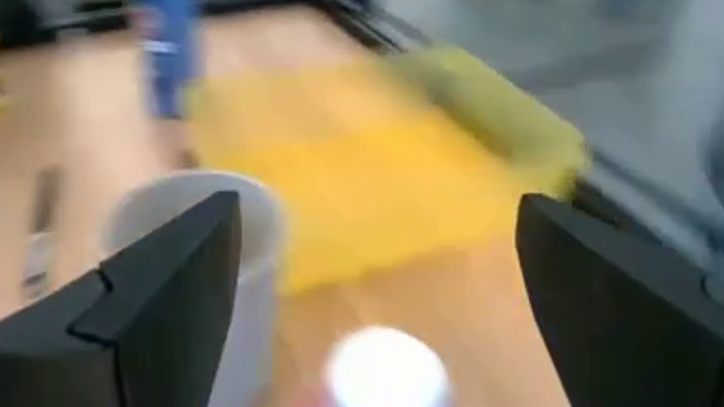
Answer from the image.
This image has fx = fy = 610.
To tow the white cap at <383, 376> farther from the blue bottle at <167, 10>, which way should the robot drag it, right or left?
right
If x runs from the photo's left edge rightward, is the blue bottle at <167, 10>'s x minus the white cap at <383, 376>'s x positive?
no
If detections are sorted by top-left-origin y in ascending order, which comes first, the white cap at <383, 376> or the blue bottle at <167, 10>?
the blue bottle
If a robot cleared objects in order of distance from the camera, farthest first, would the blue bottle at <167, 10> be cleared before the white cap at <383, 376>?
yes
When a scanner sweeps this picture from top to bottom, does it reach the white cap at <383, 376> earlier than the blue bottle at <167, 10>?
no
